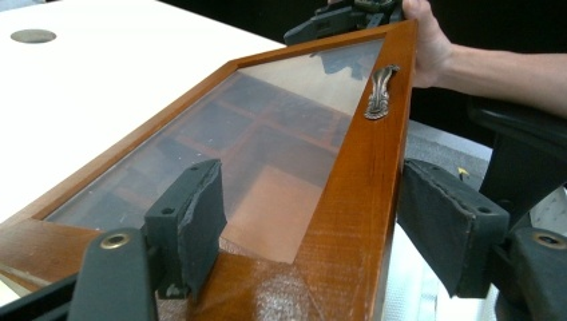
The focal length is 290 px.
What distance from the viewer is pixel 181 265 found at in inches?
2.69

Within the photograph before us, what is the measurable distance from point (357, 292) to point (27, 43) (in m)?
0.51

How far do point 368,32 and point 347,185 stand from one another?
0.22 metres

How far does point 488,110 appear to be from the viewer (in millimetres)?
356

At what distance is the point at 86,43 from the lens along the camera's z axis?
0.41 meters

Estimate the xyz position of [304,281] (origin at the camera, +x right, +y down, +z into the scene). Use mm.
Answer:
(5, 30, 73)

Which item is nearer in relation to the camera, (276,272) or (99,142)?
(276,272)

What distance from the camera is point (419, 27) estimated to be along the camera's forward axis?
31.9 cm

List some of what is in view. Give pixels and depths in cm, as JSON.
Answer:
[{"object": "metal handle", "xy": [380, 91], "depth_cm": 15.5}]

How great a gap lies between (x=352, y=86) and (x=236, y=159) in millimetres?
100

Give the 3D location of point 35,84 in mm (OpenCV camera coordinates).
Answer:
(-283, -87, 328)

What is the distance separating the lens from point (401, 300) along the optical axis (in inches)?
10.52

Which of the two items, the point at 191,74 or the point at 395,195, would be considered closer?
the point at 395,195

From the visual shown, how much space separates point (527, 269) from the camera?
0.06 meters

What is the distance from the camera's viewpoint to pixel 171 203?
0.230 feet

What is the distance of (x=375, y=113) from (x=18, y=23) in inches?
21.03

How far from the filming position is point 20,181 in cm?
23.9

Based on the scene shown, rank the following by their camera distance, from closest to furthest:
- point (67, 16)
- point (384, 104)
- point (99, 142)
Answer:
1. point (384, 104)
2. point (99, 142)
3. point (67, 16)
